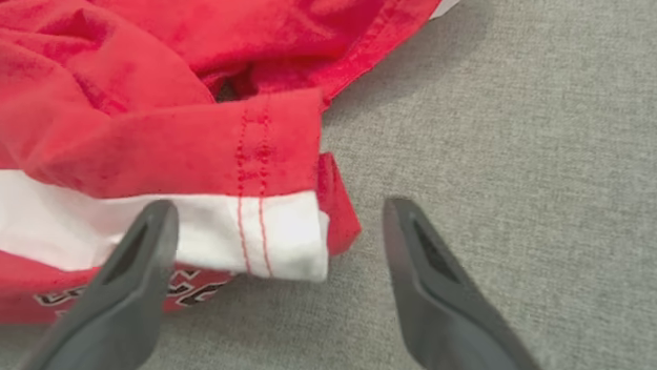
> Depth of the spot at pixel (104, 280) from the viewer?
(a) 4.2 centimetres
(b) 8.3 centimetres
b
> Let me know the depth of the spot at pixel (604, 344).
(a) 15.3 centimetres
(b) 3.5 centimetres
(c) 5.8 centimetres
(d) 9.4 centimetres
a
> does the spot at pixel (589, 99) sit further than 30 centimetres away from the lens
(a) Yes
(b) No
b
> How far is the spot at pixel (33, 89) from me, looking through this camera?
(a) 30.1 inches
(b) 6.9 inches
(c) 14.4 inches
b
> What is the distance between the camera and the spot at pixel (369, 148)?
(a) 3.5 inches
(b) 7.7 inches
b
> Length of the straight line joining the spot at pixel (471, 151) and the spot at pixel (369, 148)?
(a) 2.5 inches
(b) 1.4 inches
b
